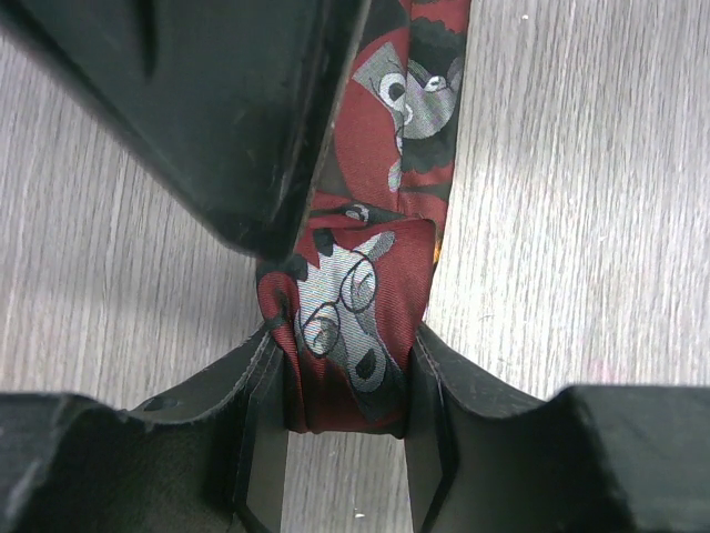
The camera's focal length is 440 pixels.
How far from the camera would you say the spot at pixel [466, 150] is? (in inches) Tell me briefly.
The range from the camera to the spot at pixel [466, 150] is 6.6in.

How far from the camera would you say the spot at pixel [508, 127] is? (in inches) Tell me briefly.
The range from the camera to the spot at pixel [508, 127] is 6.7in.

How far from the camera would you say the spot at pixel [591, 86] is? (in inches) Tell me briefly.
The range from the camera to the spot at pixel [591, 86] is 6.7in.

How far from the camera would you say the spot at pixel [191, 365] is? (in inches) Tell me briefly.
The range from the camera to the spot at pixel [191, 365] is 6.4in.

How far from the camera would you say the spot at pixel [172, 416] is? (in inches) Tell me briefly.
The range from the camera to the spot at pixel [172, 416] is 2.5in.

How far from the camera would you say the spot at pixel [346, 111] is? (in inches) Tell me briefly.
The range from the camera to the spot at pixel [346, 111] is 6.1in.

